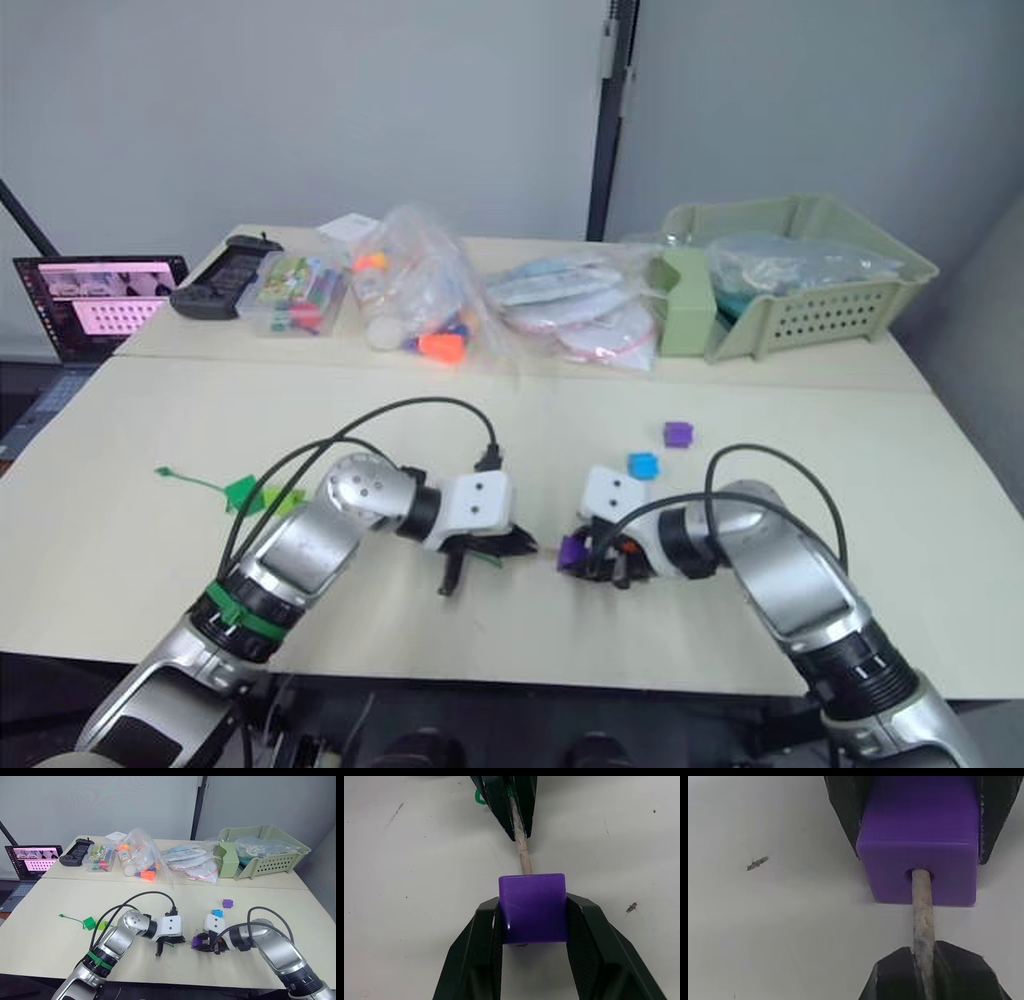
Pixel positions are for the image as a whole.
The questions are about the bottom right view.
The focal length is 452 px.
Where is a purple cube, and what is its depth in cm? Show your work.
Pixel: (920, 829)
Edges: (860, 829), (979, 832)
Size in pixels = sqrt((979 - 860)^2 + (832 - 829)^2) = 119 px
Physical size: about 2.8 cm
Distance from the camera = focal length * physical size / size in pixels = 452 * 2.8 / 119 = 10.6 cm
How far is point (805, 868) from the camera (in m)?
0.14
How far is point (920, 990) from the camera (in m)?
0.08
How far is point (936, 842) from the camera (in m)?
0.10
